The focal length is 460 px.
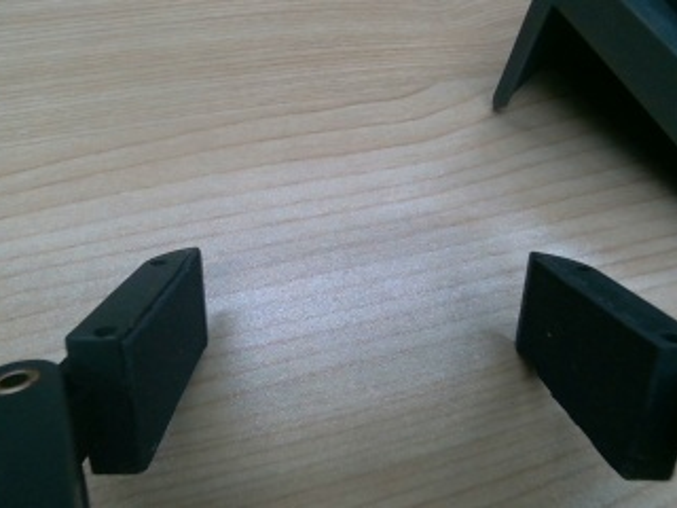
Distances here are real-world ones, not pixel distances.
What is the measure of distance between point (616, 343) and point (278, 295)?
7.2cm

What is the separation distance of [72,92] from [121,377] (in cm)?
12.2

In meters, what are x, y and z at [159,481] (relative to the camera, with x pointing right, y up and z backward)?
(-0.037, -0.048, -0.094)

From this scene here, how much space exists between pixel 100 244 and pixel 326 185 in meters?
0.063

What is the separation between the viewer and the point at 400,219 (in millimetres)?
127

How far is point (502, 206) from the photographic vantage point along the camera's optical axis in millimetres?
131

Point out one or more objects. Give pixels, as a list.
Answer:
- wire basket (675, 96)

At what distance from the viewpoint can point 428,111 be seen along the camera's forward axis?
0.481 feet

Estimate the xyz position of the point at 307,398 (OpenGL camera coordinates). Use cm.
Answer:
(-0.7, -3.3, -10.4)

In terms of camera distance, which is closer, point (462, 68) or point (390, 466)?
point (390, 466)

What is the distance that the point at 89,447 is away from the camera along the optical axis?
64 millimetres

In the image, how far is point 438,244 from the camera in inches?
4.90

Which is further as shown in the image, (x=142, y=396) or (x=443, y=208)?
(x=443, y=208)

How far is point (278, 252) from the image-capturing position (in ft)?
0.395

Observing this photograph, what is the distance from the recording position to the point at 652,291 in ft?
0.398

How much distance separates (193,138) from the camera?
13.7 centimetres

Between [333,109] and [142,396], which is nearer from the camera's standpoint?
[142,396]
